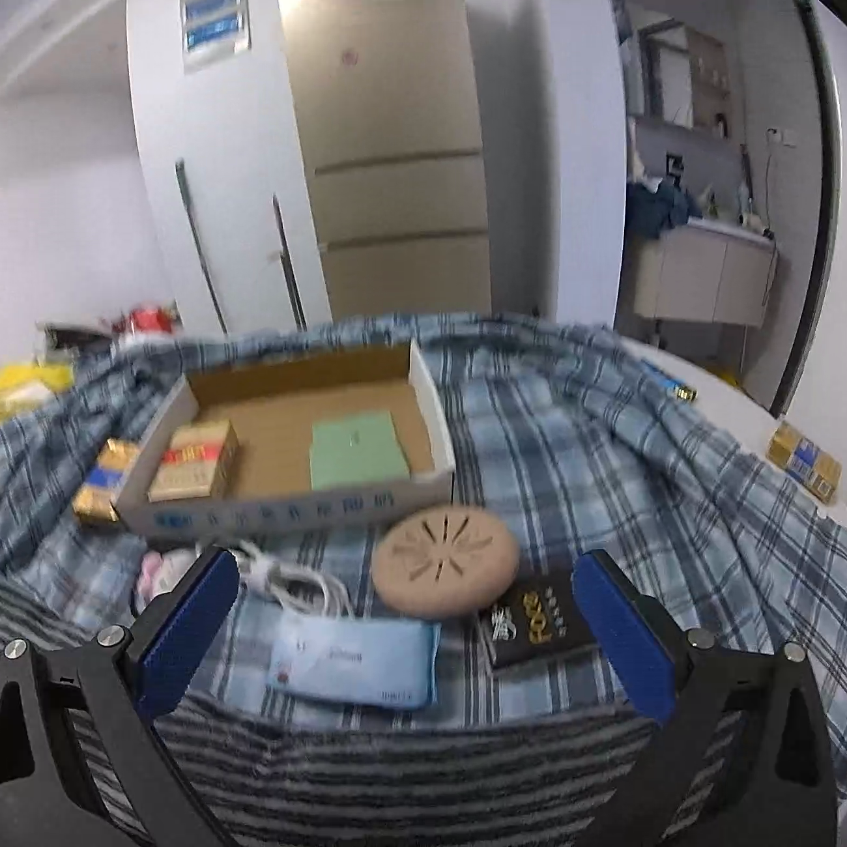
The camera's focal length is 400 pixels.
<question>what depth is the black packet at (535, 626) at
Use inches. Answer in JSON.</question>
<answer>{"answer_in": 6.8}</answer>
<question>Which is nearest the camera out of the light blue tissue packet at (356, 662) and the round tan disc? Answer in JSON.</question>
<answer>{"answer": "light blue tissue packet"}</answer>
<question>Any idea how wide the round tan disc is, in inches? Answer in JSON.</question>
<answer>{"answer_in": 3.2}</answer>
